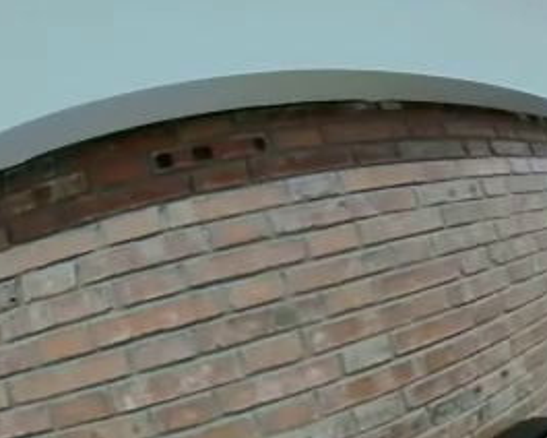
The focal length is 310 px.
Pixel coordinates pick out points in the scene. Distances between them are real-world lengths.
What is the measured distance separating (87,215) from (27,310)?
209 mm

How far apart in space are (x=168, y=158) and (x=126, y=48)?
8.35 inches

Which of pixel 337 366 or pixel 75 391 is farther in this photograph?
pixel 337 366

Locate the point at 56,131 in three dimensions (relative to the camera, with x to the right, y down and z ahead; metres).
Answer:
(-0.357, -0.172, 0.475)

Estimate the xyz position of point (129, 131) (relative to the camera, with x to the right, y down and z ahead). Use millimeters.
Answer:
(-283, -191, 612)

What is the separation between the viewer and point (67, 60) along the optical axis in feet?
1.557

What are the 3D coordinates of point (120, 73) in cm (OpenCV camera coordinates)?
(-23.8, -25.3, 48.7)

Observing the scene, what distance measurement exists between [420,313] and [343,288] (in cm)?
18.8

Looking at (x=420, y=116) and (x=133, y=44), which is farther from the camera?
(x=420, y=116)

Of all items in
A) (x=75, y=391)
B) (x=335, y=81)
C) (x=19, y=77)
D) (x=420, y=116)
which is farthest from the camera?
(x=420, y=116)

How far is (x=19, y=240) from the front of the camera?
18.89 inches

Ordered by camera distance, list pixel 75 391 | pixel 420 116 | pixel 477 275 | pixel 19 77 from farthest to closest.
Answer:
1. pixel 420 116
2. pixel 477 275
3. pixel 19 77
4. pixel 75 391

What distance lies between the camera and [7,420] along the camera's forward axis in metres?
0.348

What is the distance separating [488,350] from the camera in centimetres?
64.6

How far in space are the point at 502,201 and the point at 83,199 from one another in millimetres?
1033

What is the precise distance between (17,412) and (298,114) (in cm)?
82.7

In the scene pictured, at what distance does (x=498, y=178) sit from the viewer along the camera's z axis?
0.851 m

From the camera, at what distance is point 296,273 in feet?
1.918

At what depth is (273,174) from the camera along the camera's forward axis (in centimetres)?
65.0

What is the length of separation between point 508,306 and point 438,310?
25.6 cm

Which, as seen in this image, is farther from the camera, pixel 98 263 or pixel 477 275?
pixel 477 275

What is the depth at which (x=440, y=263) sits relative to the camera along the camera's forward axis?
2.246ft

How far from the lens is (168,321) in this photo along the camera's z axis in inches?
19.44
